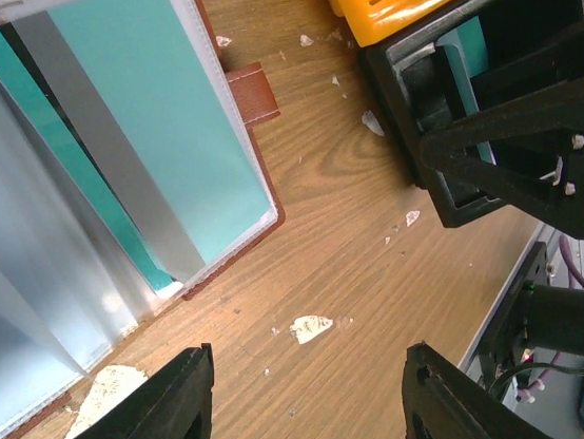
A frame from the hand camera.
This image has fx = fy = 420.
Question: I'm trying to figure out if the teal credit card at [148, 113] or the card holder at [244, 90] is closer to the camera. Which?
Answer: the teal credit card

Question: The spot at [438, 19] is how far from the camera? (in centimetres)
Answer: 18 centimetres

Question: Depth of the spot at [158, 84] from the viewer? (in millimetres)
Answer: 127 millimetres

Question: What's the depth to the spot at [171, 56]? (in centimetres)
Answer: 13 centimetres

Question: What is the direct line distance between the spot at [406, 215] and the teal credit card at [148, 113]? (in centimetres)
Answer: 18 centimetres

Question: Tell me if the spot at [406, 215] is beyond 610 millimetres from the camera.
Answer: no

